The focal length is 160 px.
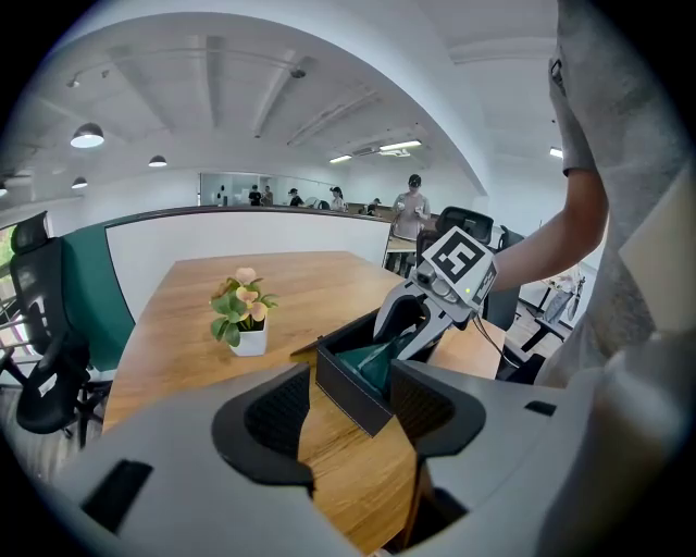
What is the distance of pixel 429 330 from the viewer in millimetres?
197

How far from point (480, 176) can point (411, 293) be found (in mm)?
3631

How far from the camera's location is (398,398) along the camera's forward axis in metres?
0.087

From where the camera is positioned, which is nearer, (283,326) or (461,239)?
(461,239)

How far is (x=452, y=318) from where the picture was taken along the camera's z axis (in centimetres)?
18.6

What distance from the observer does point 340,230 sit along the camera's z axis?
1075 mm

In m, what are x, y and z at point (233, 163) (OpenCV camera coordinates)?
(-3.761, -3.807, 4.090)

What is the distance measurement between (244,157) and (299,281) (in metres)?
6.351

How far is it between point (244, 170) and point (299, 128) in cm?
227.3

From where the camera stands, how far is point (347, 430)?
0.595 ft

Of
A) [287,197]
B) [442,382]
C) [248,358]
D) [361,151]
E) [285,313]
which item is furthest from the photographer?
[287,197]

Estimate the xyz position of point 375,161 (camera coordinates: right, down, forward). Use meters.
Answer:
(0.927, -3.905, 4.725)

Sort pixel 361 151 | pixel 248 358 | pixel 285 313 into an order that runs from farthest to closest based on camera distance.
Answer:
pixel 361 151 → pixel 285 313 → pixel 248 358

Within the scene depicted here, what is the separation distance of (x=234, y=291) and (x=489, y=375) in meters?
0.553

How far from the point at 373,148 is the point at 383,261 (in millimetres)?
4116

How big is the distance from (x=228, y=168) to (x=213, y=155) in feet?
2.251

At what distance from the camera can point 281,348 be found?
0.983ft

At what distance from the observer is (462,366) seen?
30.9cm

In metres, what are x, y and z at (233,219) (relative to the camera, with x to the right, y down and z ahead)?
(-0.557, -0.293, 0.680)

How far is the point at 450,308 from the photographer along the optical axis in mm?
192

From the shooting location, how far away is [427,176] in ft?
12.881

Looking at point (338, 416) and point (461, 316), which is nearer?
point (461, 316)

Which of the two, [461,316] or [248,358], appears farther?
[248,358]
